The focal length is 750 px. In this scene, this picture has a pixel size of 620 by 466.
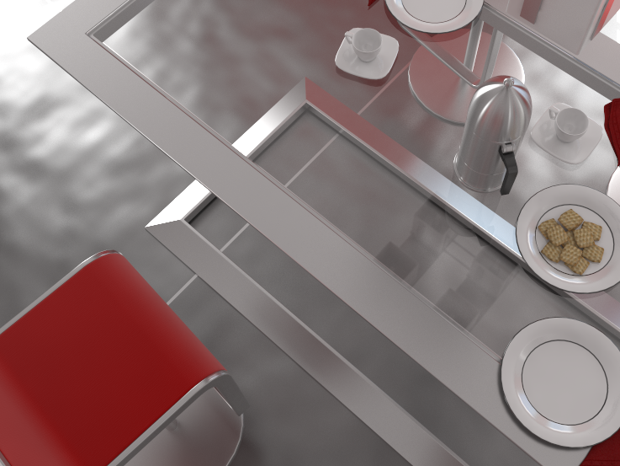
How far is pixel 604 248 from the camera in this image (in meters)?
1.34

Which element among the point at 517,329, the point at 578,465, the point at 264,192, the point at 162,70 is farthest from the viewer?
the point at 162,70

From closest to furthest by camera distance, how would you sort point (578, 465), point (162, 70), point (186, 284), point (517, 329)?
point (578, 465) → point (517, 329) → point (162, 70) → point (186, 284)

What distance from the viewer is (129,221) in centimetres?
254

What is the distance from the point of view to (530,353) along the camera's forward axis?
127 centimetres

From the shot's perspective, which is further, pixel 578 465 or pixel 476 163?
pixel 476 163

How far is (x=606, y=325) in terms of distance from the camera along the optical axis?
1.28m

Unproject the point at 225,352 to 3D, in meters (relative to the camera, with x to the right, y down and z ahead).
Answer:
(-0.26, 0.37, 2.33)

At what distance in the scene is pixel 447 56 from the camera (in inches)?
60.3

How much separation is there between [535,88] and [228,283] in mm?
1244

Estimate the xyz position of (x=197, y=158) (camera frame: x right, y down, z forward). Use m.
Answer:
(-0.22, -0.15, 1.46)

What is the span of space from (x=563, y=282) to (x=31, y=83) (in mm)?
2202

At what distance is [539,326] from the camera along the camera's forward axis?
1274mm

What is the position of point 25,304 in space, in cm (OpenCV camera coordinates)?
(-91, 23, 244)

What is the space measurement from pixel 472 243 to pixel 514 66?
0.41 m

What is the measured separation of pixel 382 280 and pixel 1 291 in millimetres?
1595

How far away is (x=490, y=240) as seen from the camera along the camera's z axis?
4.45ft

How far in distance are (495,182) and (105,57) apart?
2.79ft

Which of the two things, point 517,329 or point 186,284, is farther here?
point 186,284

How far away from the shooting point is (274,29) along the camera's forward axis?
1584mm

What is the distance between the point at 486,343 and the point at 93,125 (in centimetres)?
188

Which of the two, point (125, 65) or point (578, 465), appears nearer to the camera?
point (578, 465)

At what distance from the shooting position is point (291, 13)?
160cm
